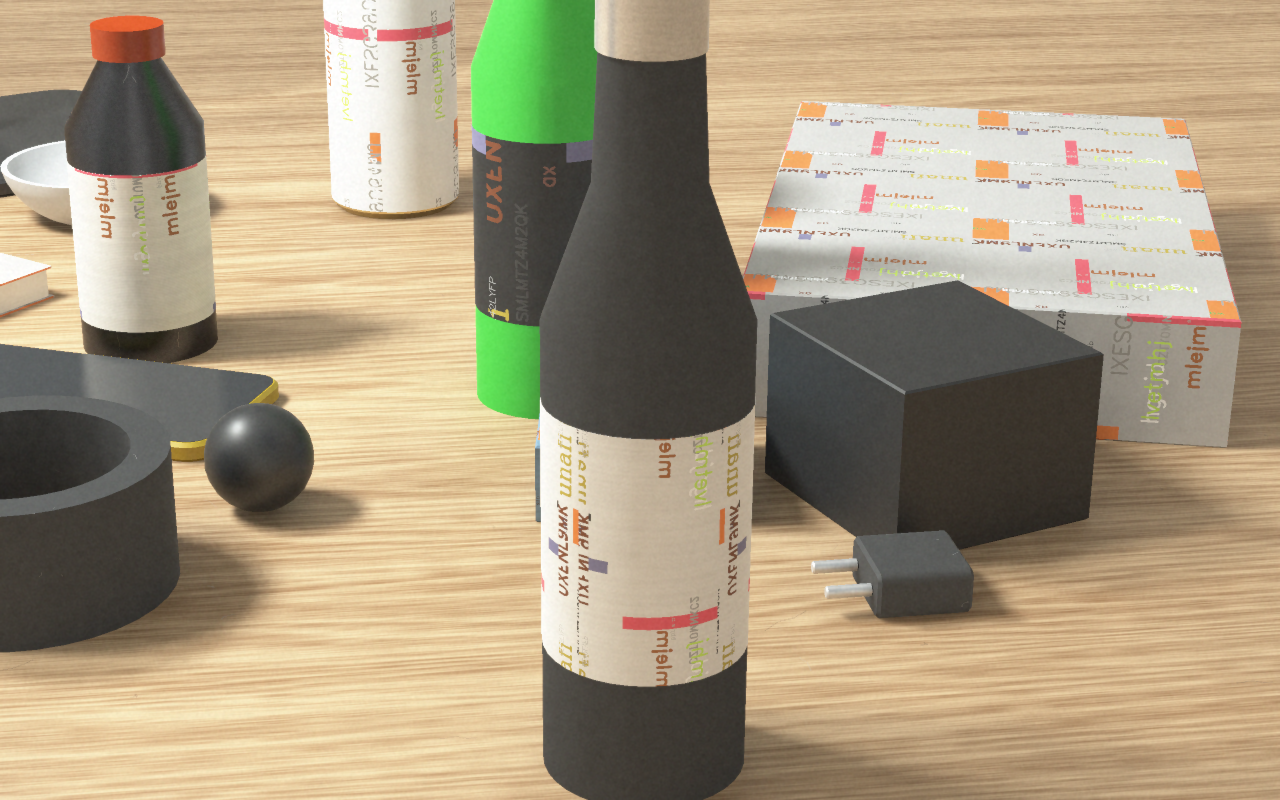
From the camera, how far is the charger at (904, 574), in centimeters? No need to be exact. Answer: 76 centimeters
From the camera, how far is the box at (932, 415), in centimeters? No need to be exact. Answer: 78 centimeters
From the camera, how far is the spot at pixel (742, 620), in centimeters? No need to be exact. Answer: 65 centimeters
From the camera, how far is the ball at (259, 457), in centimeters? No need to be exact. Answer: 81 centimeters
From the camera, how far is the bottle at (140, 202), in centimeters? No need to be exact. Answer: 94 centimeters
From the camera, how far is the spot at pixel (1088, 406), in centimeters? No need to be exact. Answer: 82 centimeters
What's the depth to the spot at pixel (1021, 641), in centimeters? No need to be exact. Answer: 75 centimeters
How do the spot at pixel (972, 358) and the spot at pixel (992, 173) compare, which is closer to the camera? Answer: the spot at pixel (972, 358)
